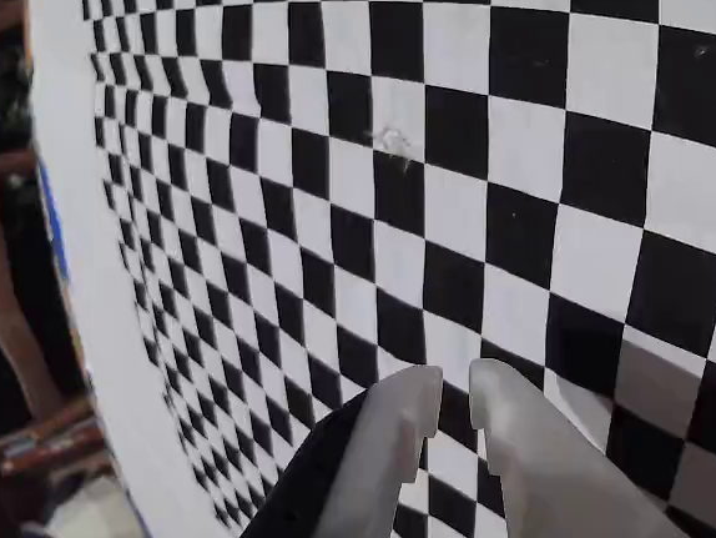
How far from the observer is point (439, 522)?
21.3cm

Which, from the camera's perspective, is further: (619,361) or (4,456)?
(4,456)

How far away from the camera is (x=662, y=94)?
10.9 cm

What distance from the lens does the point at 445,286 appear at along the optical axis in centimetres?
17.3

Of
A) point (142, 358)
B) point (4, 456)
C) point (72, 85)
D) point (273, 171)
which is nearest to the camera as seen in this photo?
point (273, 171)

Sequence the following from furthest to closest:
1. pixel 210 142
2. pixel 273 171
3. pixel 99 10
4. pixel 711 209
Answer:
pixel 99 10, pixel 210 142, pixel 273 171, pixel 711 209

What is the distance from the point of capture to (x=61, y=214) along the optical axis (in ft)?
1.720

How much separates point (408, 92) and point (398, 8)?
2.2 centimetres

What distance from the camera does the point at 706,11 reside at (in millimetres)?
96

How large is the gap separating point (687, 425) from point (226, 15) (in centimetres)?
19.1

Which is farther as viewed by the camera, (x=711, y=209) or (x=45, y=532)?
(x=45, y=532)

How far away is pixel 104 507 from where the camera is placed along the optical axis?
1.202 metres

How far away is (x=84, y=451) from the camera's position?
1.314 meters

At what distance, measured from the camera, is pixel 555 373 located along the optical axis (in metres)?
0.152

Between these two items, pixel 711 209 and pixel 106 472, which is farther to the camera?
pixel 106 472

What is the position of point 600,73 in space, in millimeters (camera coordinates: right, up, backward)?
(45, 37, -119)

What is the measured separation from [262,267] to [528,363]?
0.401ft

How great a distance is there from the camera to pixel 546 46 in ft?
0.414

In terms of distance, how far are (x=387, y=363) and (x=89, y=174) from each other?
0.294 m

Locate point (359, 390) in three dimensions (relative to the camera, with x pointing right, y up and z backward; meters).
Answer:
(0.000, -0.040, -0.222)

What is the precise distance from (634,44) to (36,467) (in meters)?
1.310

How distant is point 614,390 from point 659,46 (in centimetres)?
7.4

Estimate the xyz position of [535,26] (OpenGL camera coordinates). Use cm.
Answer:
(3.5, 4.9, -12.7)
